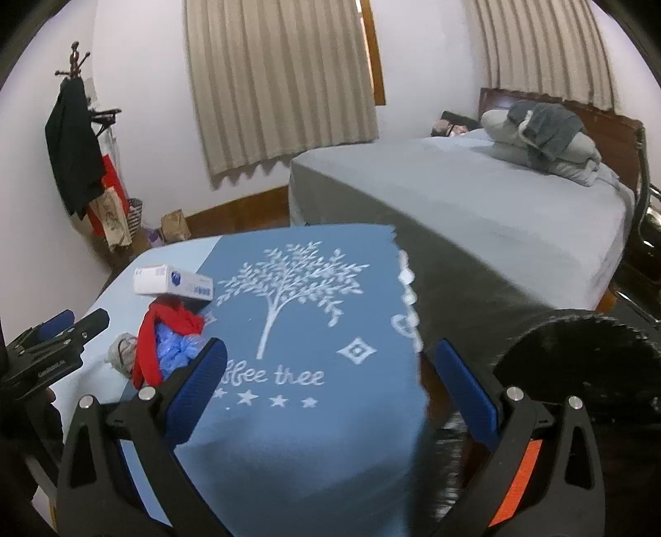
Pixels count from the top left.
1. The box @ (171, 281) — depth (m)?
~0.228m
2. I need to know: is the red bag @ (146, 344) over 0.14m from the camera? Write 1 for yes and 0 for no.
1
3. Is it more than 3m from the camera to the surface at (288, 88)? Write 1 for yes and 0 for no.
0
